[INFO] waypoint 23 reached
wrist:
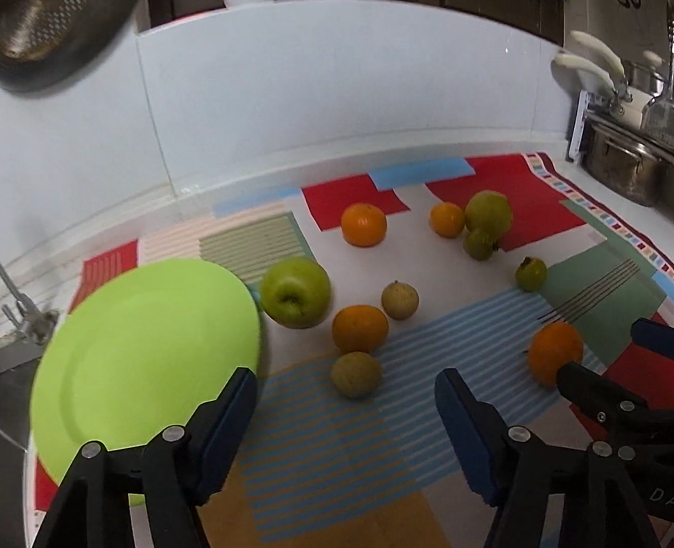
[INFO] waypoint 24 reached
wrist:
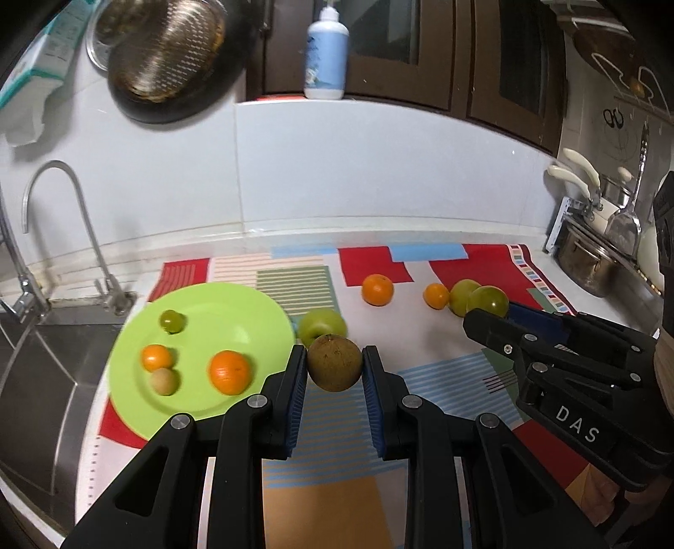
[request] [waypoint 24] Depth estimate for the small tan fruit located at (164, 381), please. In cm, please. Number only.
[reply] 19.5
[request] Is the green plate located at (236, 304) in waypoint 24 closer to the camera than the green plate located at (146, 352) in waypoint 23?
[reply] No
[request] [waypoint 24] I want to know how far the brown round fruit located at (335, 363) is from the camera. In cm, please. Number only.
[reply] 10.5
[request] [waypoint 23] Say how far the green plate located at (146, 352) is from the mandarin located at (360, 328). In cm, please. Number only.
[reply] 16.5
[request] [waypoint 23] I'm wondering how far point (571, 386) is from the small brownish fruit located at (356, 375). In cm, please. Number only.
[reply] 11.4
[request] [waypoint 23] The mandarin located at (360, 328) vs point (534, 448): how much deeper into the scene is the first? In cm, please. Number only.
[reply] 12.5
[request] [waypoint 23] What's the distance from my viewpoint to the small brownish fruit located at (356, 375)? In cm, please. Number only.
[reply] 16.4
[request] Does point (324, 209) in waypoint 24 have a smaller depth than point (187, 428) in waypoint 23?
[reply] No
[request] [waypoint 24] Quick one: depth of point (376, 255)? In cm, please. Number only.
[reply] 41.1
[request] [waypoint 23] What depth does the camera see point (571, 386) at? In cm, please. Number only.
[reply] 10.7
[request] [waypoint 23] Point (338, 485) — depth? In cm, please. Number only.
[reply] 13.3
